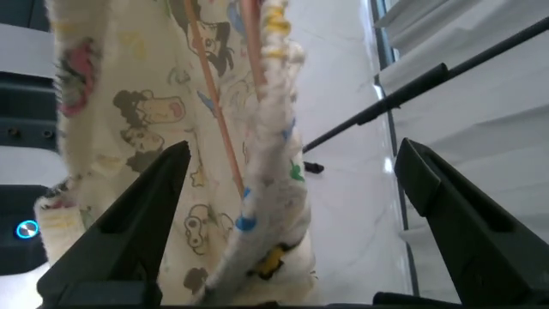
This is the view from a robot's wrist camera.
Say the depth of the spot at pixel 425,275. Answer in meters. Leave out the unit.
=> 1.35
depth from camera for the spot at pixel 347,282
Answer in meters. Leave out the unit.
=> 1.21
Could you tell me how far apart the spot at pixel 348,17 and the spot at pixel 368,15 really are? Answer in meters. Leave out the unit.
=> 0.22
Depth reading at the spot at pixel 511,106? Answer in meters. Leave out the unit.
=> 1.14
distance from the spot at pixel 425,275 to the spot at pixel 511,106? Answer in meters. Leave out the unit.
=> 0.85
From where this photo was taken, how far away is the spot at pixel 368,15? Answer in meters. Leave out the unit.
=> 1.92
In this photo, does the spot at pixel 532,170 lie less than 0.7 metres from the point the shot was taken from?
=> no
